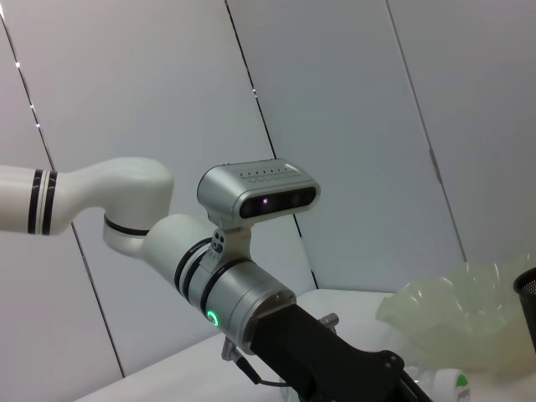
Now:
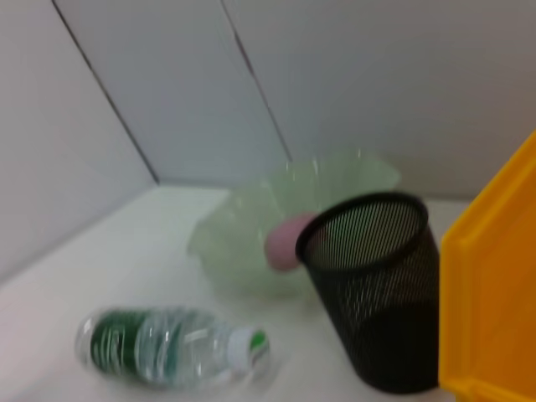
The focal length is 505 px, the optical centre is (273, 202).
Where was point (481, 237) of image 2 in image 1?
out of view
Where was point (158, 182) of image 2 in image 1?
[318, 288]
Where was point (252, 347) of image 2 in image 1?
[457, 385]
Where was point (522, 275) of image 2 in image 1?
out of view
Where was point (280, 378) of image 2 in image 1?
out of view
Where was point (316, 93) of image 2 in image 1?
[505, 201]
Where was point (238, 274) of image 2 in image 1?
[425, 343]
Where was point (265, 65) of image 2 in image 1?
[456, 176]
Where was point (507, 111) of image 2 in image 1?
out of view
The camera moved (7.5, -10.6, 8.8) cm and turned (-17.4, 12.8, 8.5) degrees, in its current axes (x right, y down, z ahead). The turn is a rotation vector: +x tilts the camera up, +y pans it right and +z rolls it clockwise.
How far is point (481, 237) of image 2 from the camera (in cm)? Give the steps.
In image 1: out of view, so can't triangulate
Estimated depth ≈ 23.7 cm
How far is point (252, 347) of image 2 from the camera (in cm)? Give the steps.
In image 1: (457, 385)
Lens distortion: small
Without the rotation = (457, 385) rotated by (17.4, -12.8, -8.5) degrees = (342, 201)
Disparity in y = 201 - 347 = -146 px
Pixels from centre = 201 - 202 = -1 px
Depth = (focal length * move down - pixels from centre * move ahead) / disparity = (505 * (-10.6) - (-1) * 8.8) / (-146) = (-5353 - (-8.8)) / (-146) = -5344.2 / (-146) = 36.6 cm
